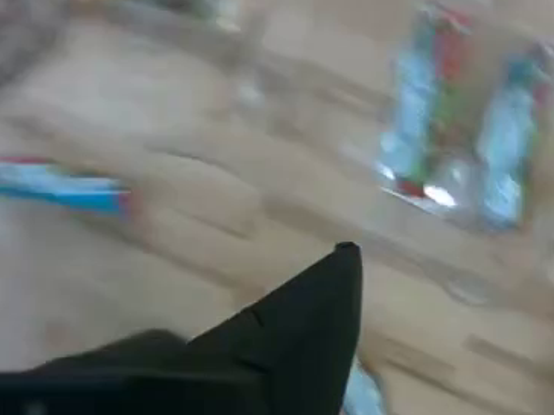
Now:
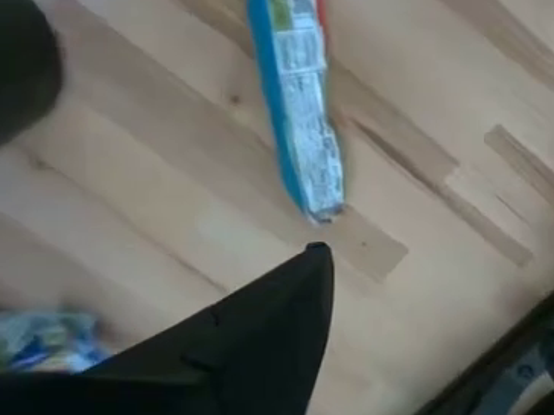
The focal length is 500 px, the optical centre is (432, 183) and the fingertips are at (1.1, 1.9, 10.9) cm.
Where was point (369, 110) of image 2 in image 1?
[395, 351]
